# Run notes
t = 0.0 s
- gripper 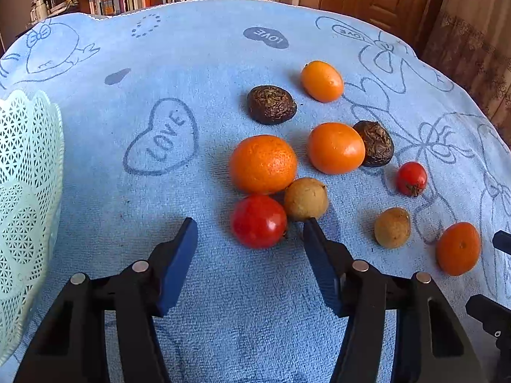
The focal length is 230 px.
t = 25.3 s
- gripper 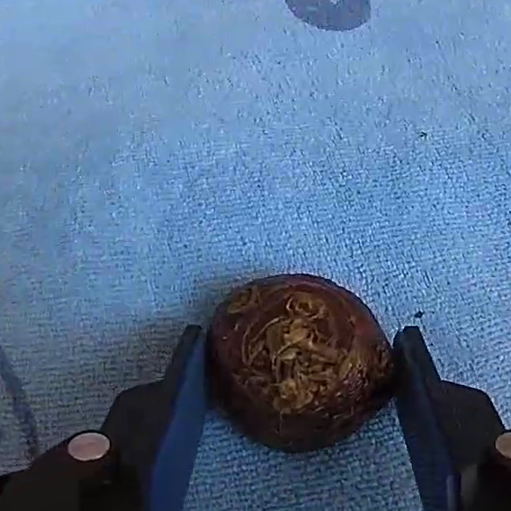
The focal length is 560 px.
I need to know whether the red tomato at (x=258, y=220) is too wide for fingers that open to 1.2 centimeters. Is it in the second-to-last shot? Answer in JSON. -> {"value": true}
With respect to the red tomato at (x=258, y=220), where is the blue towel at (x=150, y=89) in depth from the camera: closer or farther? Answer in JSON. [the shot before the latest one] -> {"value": "farther"}
